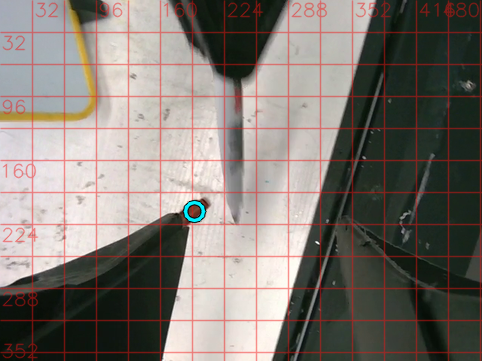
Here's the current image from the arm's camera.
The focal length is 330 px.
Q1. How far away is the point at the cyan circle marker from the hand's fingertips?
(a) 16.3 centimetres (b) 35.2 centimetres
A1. (a) 16.3 centimetres

